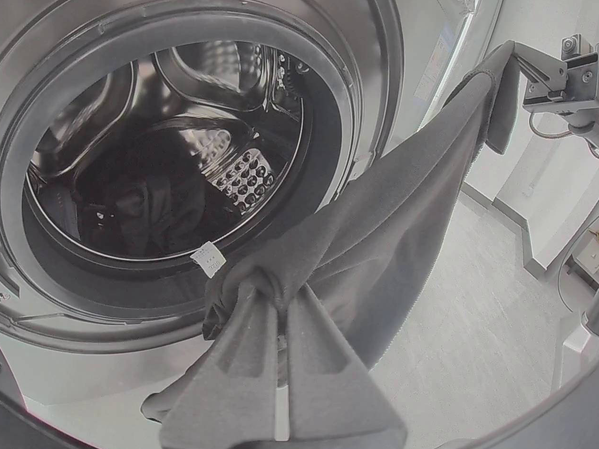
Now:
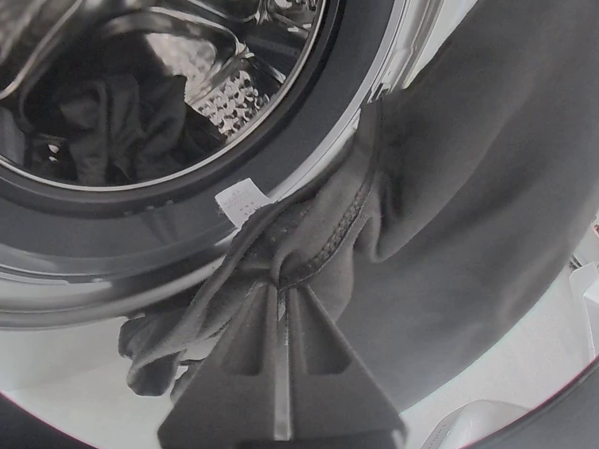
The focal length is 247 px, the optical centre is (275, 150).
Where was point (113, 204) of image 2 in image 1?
[154, 271]
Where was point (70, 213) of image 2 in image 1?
[126, 278]
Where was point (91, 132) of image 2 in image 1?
[137, 218]
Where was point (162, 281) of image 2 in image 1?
[186, 324]
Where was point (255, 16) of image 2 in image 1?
[262, 105]
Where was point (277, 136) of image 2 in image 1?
[271, 222]
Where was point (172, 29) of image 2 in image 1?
[194, 125]
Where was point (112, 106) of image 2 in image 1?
[152, 201]
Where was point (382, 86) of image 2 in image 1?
[348, 180]
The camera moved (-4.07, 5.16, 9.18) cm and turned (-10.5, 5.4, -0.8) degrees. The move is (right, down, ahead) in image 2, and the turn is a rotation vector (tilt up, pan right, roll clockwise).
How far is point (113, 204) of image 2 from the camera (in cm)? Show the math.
Match in image 1: (154, 271)
Lens distortion: too large to triangulate
Estimated depth: about 18.2 cm
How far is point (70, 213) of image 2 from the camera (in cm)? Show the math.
Match in image 1: (126, 278)
Lens distortion: too large to triangulate
Estimated depth: about 14.5 cm
